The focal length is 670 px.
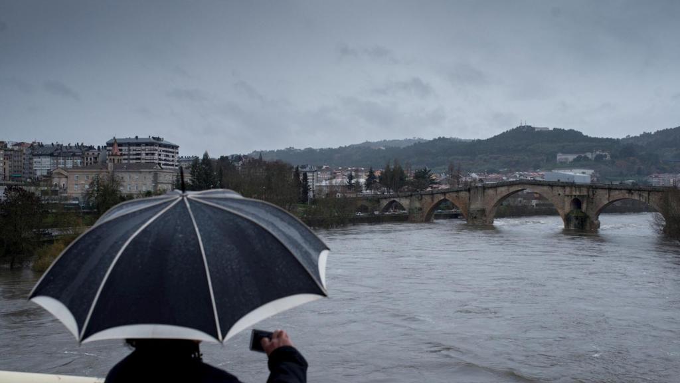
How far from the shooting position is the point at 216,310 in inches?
82.6

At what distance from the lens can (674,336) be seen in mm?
11250

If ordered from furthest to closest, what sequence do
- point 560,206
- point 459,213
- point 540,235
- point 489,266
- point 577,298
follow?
point 459,213 > point 560,206 > point 540,235 > point 489,266 > point 577,298

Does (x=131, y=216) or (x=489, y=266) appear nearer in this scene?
(x=131, y=216)

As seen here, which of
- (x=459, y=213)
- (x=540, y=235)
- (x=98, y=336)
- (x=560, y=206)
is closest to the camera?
(x=98, y=336)

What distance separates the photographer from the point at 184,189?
2541 millimetres

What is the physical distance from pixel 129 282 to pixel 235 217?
0.41m

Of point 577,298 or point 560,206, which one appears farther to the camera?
point 560,206

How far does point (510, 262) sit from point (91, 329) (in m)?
21.2

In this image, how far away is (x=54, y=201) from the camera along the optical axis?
47219 millimetres

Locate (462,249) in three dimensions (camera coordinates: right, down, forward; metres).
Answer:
(5.06, 2.37, 27.59)

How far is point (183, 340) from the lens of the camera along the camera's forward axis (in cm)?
209

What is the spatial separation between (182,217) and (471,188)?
1991 inches

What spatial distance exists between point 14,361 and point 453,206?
65012 millimetres

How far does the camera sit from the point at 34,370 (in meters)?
9.17

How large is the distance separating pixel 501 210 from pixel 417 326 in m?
56.4

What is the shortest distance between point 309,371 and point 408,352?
1719 millimetres

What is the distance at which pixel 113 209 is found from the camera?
2.65m

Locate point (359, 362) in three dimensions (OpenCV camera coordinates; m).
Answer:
(0.28, 2.45, 9.57)

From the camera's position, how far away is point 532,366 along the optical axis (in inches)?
372

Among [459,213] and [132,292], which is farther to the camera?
[459,213]

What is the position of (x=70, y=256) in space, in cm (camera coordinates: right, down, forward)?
(-96, 23, 237)

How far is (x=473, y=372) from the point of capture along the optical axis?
9.17 m
